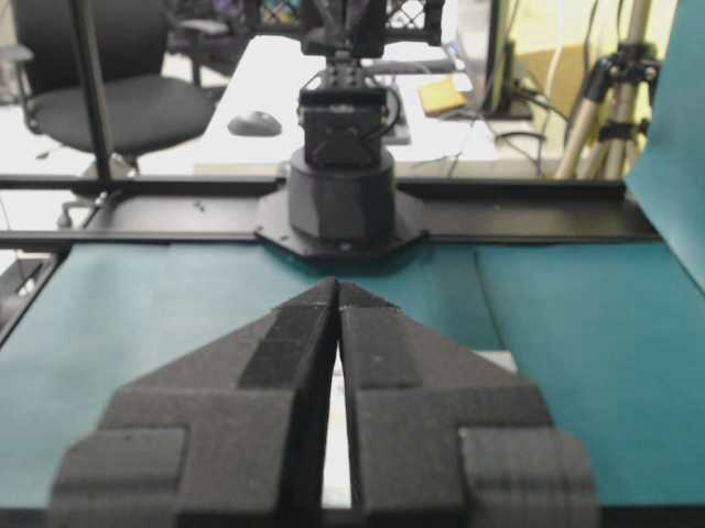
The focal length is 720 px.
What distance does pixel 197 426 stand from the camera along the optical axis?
0.080m

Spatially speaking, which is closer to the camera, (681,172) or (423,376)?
(423,376)

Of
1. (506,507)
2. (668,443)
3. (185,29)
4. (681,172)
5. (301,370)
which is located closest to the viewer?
(506,507)

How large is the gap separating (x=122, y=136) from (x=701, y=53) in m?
1.417

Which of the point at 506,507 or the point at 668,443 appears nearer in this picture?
the point at 506,507

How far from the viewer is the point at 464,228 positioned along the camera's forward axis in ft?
2.671

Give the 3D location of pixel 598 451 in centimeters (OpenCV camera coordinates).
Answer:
(18.8, 13.4, 53.8)

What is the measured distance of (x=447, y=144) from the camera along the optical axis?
1.138 m

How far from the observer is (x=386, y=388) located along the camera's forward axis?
8.8 centimetres

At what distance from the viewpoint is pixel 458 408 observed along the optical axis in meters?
0.081

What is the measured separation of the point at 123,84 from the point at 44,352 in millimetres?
1661

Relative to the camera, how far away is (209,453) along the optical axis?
7.9 cm

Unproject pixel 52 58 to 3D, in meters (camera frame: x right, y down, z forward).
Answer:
(-0.829, -0.605, 2.003)

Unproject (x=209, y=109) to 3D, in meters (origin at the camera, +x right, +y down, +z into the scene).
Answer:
(-0.376, -0.448, 1.943)

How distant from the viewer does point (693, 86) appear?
68.4 cm

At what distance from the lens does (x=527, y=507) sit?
0.252ft

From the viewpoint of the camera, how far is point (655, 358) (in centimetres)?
62.1

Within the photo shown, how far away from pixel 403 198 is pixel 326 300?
70.2 centimetres

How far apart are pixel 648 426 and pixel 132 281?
0.488 meters

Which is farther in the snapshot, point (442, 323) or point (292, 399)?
point (442, 323)

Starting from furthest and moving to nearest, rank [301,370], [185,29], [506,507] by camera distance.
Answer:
[185,29] → [301,370] → [506,507]

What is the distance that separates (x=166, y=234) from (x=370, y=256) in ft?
0.748

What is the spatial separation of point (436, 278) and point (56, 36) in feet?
5.528
